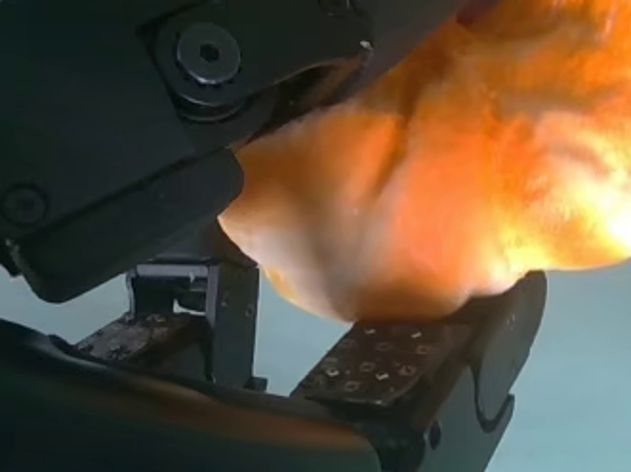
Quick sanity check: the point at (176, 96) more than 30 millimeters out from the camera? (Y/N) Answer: Y
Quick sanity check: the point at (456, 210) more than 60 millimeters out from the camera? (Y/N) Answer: Y
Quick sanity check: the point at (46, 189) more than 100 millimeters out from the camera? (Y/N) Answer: N
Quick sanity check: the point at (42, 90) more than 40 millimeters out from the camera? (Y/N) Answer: Y
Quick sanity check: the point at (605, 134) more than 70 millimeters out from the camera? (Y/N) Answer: Y
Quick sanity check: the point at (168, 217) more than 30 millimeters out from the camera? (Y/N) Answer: Y
